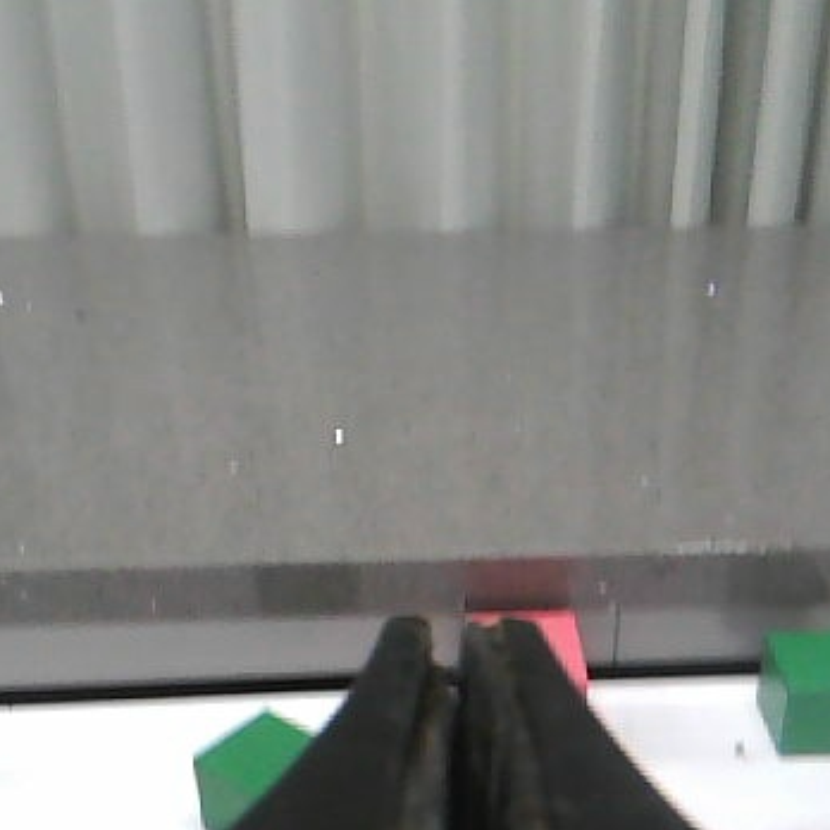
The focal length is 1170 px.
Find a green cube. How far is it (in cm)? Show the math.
Location: (819, 680)
Opposite edges: (818, 634), (822, 753)
Span in pixels = √((822 - 818)² + (753 - 634)²) = 119 px
Physical span ≈ 6.2 cm
Depth = focal length × physical span / span in pixels = 1170 × 6.2 / 119 = 61.0 cm
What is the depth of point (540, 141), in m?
1.200
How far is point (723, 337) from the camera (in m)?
0.920
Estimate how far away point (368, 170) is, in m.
1.212
